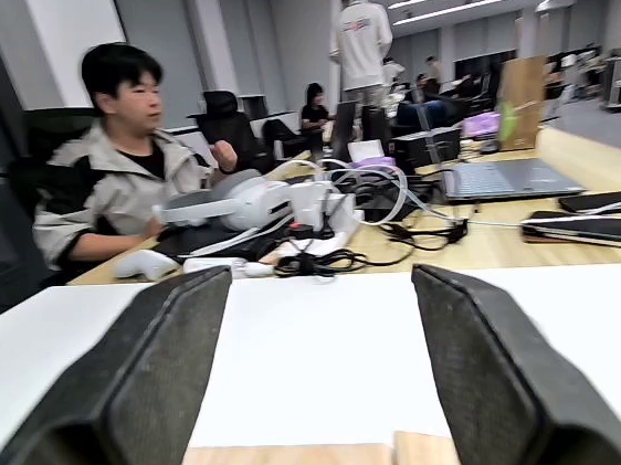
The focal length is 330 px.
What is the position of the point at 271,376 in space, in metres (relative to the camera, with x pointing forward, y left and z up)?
(0.314, 0.037, -0.137)

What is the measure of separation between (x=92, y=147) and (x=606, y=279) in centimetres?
109.0

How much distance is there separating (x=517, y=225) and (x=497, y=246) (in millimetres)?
87

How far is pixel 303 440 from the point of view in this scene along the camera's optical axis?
24.5 cm

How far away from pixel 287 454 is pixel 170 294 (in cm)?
18.8

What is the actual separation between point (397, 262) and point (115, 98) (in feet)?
2.77

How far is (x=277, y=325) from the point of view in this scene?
1.283ft

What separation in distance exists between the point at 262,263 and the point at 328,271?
14.3 cm

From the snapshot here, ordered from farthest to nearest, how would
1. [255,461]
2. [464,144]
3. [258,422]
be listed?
[464,144] > [258,422] > [255,461]

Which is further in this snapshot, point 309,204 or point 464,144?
point 464,144

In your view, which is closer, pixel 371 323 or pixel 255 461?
pixel 255 461

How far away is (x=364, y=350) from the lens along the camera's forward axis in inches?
12.73

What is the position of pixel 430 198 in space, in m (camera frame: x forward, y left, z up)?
(0.725, -0.260, 0.074)

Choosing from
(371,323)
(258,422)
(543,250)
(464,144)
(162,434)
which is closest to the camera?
(162,434)

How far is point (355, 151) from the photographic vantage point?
1059 mm

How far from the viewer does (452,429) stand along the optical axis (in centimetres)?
7.2

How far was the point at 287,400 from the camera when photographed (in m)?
0.28

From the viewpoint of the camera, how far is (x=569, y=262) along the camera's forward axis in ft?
1.38

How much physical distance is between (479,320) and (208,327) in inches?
2.47

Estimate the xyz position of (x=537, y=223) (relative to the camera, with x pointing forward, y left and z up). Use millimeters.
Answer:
(506, -346, 13)

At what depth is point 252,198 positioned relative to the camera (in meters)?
0.62

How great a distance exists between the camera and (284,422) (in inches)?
10.32

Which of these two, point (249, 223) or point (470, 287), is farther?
point (249, 223)
